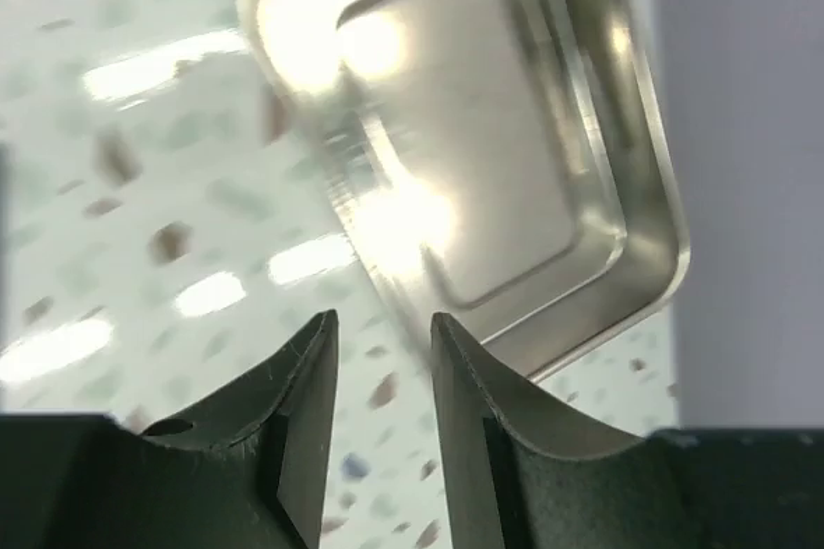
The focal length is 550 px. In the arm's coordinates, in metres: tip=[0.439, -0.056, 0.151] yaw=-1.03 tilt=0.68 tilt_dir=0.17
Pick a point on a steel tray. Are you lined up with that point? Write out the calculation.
Steel tray: at (458, 63)
Where the gripper would land, going straight down: (308, 230)
Error right in the image ≈ 0.077 m
Error up in the image ≈ 0.082 m
Image right, in the arm's axes = (cos(yaw), sin(yaw)) = (cos(-1.03), sin(-1.03)) = (0.515, -0.857)
Image up, in the arm's axes = (-sin(yaw), cos(yaw)) = (0.857, 0.515)
Move = error right * image right + error up * image up = 0.077 * (0.515, -0.857) + 0.082 * (0.857, 0.515) = (0.110, -0.024) m
Goal = tip + move = (0.439, -0.056) + (0.110, -0.024) = (0.549, -0.080) m
Distance to move = sqrt(0.110^2 + (-0.024)^2) = 0.113 m
Lined up (within 0.02 m)? 0.113 >= 0.02, so no
